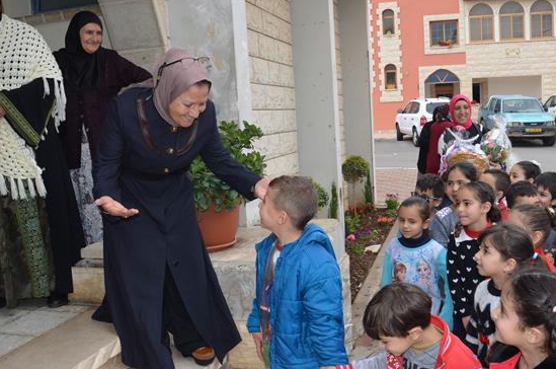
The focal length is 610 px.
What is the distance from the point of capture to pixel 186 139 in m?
3.16

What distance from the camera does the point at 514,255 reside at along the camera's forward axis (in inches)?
112

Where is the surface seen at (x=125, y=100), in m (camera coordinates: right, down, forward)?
(-0.77, -0.42, 3.10)

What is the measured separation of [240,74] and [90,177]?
1.37 m

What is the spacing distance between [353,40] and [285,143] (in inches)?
165

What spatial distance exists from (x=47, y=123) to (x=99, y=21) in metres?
0.89

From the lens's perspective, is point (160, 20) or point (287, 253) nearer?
point (287, 253)

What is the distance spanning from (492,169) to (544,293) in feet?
10.5

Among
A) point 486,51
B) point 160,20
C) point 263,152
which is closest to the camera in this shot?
point 160,20

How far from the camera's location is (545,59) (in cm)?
3056

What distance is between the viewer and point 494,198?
376cm

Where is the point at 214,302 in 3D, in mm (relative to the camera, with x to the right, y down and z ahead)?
(-359, 665, 3436)

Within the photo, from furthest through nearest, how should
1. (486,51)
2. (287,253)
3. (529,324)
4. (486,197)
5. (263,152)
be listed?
(486,51) > (263,152) > (486,197) > (287,253) > (529,324)

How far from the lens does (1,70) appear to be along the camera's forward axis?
3.82 m

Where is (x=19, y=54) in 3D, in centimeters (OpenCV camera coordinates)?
(-160, -81, 384)

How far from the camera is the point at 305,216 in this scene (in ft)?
8.68

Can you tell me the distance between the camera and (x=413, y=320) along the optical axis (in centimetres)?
230

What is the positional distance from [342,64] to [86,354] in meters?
8.10

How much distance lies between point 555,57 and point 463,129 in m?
28.0

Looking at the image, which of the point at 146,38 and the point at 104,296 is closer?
the point at 104,296

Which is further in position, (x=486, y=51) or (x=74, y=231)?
(x=486, y=51)

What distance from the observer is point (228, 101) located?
470 cm

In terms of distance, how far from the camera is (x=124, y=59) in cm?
451
